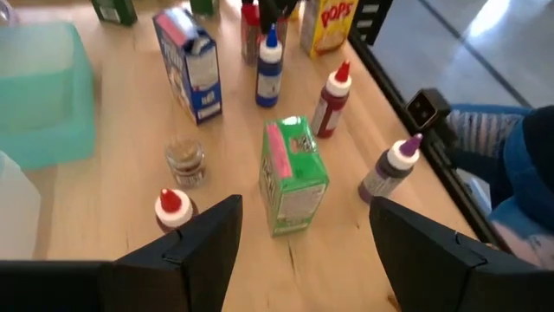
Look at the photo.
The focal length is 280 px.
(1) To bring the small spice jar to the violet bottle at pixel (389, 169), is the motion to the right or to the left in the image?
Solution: right
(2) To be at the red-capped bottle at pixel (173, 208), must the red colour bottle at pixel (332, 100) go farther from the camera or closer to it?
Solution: closer
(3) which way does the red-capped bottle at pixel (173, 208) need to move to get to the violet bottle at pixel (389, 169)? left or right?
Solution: right
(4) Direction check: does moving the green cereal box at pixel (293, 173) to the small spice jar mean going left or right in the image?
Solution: left
